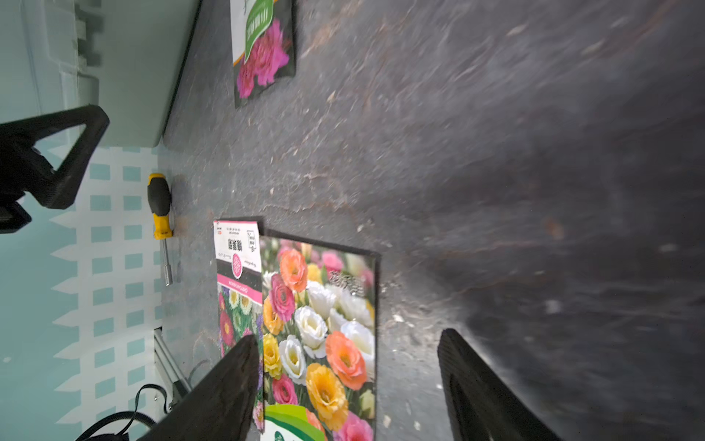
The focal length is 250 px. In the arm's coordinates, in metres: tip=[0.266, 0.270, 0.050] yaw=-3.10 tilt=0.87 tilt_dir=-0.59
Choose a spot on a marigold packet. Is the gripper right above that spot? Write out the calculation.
Marigold packet: at (260, 19)
Where the gripper would land: (403, 322)
Offset right in the picture ≈ -0.122 m
Offset up in the picture ≈ 0.196 m
Picture right, in the arm's axes = (cos(yaw), sin(yaw)) = (cos(-3.10), sin(-3.10)) = (-0.999, -0.042)
Picture up, in the arm's axes = (-sin(yaw), cos(yaw)) = (0.042, -0.999)
Move = offset right × picture right + offset up × picture up = -0.122 × (-0.999, -0.042) + 0.196 × (0.042, -0.999) = (0.130, -0.191) m
Target = tip + move = (0.266, 0.270) + (0.130, -0.191) = (0.396, 0.079) m
Distance to move = √(0.130² + (-0.191)²) = 0.231 m
Lined up (within 0.02 m)? 0.231 ≥ 0.02, so no
